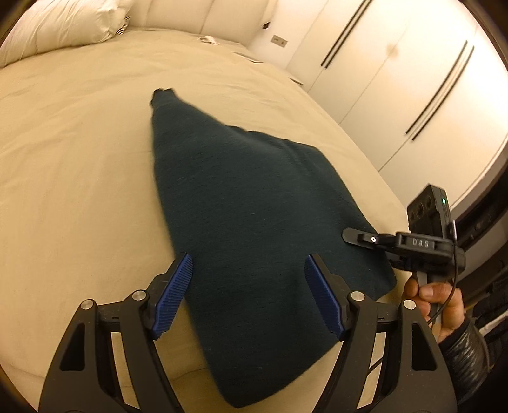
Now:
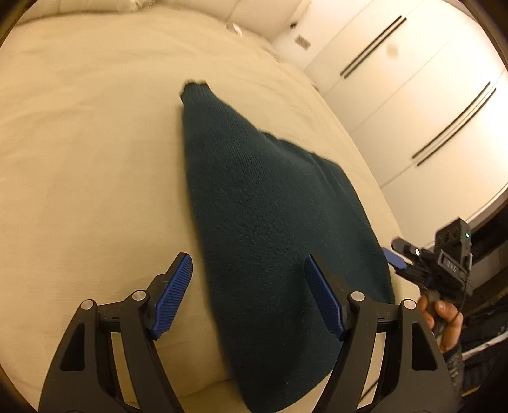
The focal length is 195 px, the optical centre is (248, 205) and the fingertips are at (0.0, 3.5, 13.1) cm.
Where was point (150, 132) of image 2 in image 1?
[125, 146]
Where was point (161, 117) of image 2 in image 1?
[135, 131]
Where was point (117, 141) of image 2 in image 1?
[97, 158]
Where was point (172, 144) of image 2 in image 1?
[145, 153]
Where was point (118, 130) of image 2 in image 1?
[97, 149]
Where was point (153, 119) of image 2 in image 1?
[128, 134]
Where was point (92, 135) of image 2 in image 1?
[75, 156]
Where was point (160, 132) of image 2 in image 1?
[135, 145]
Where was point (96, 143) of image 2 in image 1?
[78, 163]
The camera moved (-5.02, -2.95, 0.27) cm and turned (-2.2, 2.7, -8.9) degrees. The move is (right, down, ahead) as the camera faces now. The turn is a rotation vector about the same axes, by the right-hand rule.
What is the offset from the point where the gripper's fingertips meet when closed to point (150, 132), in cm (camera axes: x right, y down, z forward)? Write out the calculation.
Same point in image 1: (125, 146)
Lens distortion: too large to triangulate
Depth by eye ~ 23.7 cm
Right of the camera ~ -13.9 cm
Down from the camera ~ -10.4 cm
Offset = (right, down, depth) - fingertips = (-13.9, -10.4, 23.7) - (0.0, 3.5, 13.1) = (-13.9, -13.9, 10.6) cm
Between the fingers? no
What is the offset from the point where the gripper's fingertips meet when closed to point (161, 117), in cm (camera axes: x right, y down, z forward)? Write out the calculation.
Same point in image 1: (135, 131)
Lens distortion: too large to triangulate
Depth by eye ~ 26.2 cm
Right of the camera ~ -13.7 cm
Down from the camera ~ -13.9 cm
Offset = (right, down, depth) - fingertips = (-13.7, -13.9, 26.2) - (0.0, 3.5, 13.1) = (-13.7, -17.4, 13.1) cm
Between the fingers? no
